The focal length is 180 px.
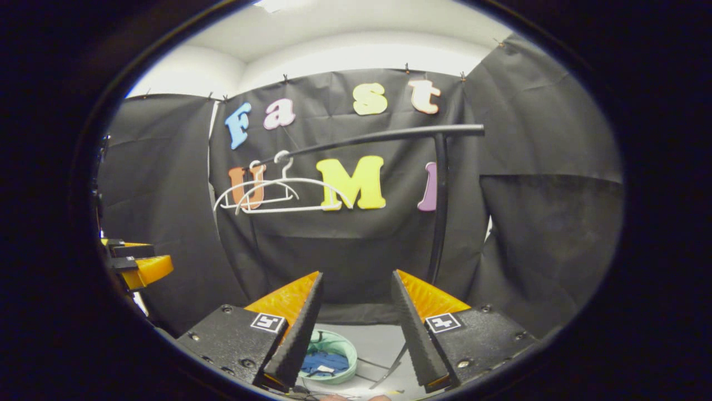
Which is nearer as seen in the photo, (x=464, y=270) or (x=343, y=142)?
(x=343, y=142)

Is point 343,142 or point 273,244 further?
point 273,244

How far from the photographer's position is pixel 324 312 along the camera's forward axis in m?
1.20

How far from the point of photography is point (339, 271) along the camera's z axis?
1.08 meters

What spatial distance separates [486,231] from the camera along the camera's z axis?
2.862 ft

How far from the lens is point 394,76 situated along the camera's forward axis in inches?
32.34

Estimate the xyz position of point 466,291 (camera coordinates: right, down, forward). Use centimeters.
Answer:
(74.5, 66.7, 90.3)

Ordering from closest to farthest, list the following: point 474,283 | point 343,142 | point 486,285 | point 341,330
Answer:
point 343,142 < point 486,285 < point 474,283 < point 341,330

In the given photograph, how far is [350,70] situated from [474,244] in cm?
143.8

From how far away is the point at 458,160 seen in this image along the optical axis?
34.28 inches

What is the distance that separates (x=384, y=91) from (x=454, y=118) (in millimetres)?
457

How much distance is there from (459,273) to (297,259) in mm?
1052

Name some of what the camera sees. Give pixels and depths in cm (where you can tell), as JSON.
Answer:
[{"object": "blue cloth", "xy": [325, 361]}, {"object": "hamper", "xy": [340, 339]}, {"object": "rail", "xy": [390, 135], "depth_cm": 26.7}]

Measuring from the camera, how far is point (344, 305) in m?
1.22

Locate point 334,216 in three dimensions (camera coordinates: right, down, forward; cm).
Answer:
(-12.0, 7.2, 96.2)

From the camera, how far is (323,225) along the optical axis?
97.8cm

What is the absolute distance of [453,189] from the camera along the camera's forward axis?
0.90 meters

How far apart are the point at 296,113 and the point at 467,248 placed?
136.7 centimetres
